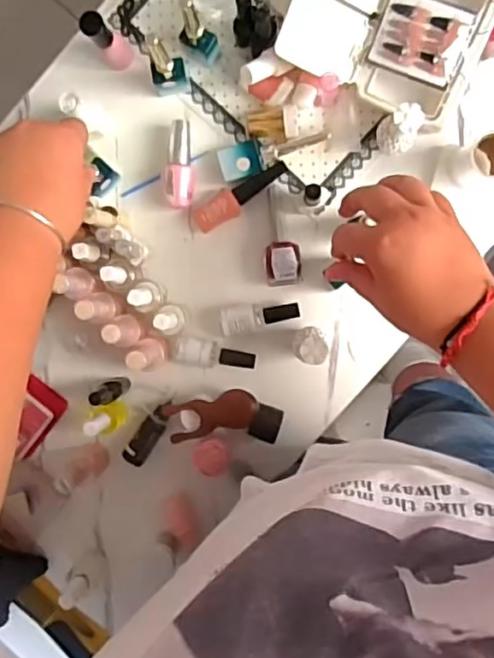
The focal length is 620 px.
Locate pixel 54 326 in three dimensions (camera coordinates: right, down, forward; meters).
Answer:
(-0.196, -0.004, 0.634)

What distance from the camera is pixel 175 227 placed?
0.611m

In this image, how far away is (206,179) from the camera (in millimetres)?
599

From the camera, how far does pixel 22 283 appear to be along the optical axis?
390 mm

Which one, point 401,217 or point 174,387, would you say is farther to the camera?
point 174,387

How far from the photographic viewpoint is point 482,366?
15.83 inches

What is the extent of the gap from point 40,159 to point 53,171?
12mm

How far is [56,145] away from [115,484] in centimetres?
34.6

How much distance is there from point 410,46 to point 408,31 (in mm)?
13

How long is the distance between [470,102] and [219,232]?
271mm

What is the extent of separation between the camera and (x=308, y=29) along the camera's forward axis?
54.3cm

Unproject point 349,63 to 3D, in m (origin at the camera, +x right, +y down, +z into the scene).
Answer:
(0.094, -0.245, 0.565)

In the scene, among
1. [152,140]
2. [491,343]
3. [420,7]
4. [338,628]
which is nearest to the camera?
[338,628]

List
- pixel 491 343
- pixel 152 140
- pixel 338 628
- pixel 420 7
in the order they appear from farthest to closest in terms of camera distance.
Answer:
pixel 152 140, pixel 420 7, pixel 491 343, pixel 338 628

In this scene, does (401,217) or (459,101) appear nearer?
(401,217)

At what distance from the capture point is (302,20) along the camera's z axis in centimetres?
53.8

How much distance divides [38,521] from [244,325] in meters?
0.289

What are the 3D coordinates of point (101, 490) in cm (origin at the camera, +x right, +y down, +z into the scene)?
(-14.8, 16.2, 63.9)

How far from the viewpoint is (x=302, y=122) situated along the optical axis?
0.600 meters

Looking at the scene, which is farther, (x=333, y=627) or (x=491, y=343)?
(x=491, y=343)

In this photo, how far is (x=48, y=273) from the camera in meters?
0.424

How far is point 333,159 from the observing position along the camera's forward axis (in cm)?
59.9

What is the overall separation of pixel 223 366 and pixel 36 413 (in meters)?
0.189
